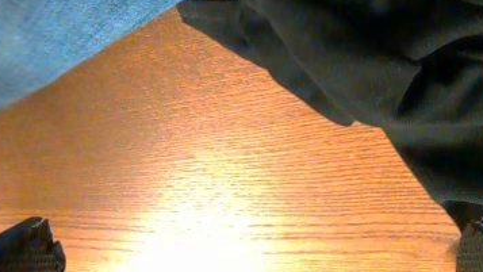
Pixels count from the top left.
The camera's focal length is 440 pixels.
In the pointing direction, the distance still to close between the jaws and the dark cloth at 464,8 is 7.9 centimetres.
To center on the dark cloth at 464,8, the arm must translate right.
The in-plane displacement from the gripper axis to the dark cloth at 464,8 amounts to 7.2 centimetres right and 3.0 centimetres up.
